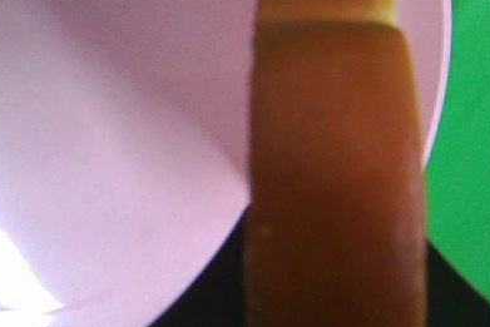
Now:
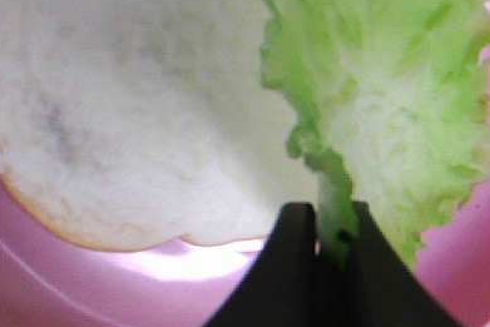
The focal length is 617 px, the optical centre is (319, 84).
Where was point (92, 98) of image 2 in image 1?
out of view
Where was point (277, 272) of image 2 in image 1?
on the gripper
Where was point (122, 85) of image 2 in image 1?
out of view
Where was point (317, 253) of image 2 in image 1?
on the gripper
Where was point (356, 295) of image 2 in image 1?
on the gripper
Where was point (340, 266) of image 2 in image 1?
on the gripper
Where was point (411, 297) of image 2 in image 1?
on the gripper
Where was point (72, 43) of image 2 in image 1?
out of view
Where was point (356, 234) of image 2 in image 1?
on the gripper
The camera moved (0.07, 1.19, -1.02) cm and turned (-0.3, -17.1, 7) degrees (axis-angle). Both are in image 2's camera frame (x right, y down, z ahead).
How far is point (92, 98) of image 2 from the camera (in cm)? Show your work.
In image 1: out of view, so can't triangulate
Depth by eye: about 14.0 cm
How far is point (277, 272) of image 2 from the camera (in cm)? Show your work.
In image 1: it moves with the camera, so can't triangulate
Depth by eye: about 9.0 cm
